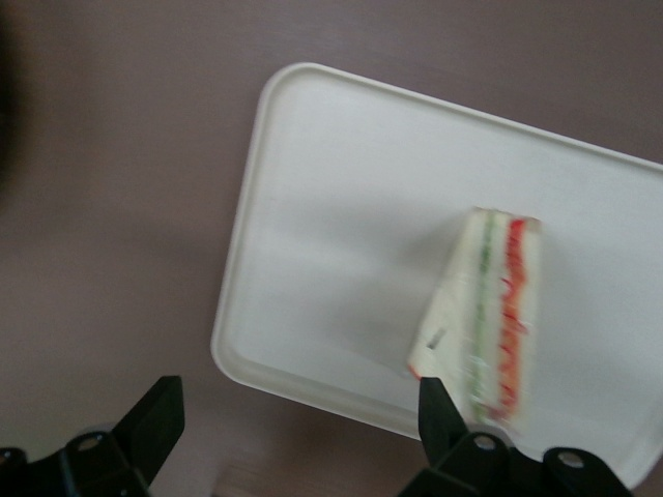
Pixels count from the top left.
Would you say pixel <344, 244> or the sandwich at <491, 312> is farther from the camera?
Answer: My answer is pixel <344, 244>.
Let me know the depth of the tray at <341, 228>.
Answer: It's about 311 mm away.
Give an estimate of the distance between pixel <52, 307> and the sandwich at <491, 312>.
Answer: Roughly 377 mm.
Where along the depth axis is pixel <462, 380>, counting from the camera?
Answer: Estimated at 253 mm.
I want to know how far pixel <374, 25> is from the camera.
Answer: It's 268 mm away.
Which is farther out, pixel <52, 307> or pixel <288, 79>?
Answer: Pixel <52, 307> lies farther out.
